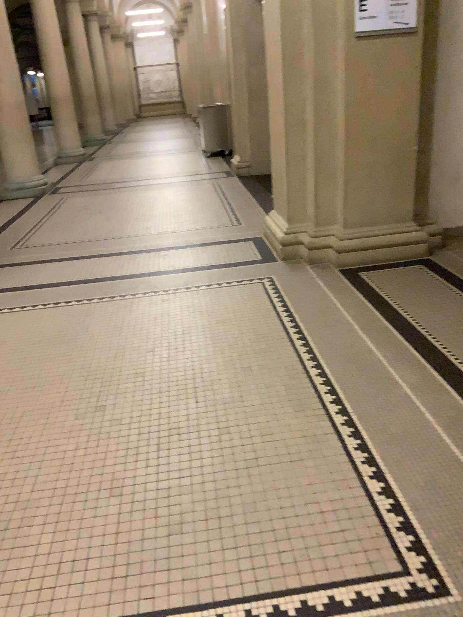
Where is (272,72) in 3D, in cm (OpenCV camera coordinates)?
(33, -179, 401)

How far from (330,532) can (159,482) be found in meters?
0.66

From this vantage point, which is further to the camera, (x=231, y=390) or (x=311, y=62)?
(x=311, y=62)

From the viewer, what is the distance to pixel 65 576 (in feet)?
5.24

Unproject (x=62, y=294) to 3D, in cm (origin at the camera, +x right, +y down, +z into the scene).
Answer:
(-128, -6, 394)

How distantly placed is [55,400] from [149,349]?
61 cm

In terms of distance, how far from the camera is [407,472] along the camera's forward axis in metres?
1.87

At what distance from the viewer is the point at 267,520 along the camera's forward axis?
1729 millimetres

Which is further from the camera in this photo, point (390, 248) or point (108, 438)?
point (390, 248)

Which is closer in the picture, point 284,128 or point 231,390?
point 231,390

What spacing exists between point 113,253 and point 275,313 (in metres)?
2.11

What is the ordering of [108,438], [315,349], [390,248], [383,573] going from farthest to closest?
[390,248] → [315,349] → [108,438] → [383,573]

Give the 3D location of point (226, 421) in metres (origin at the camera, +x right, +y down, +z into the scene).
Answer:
(-0.02, 0.53, 2.26)

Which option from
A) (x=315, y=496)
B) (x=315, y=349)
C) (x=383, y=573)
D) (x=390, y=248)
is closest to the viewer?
(x=383, y=573)

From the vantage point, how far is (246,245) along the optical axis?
4.64 m

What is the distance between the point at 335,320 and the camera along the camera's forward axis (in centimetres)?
310

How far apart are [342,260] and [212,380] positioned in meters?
1.83

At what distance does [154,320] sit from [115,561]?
184 cm

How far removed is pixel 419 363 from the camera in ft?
8.37

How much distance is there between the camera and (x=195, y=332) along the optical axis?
3.11 metres

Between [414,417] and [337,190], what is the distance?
2.17 meters

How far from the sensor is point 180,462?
204cm

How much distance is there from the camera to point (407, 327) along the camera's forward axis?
2.93m
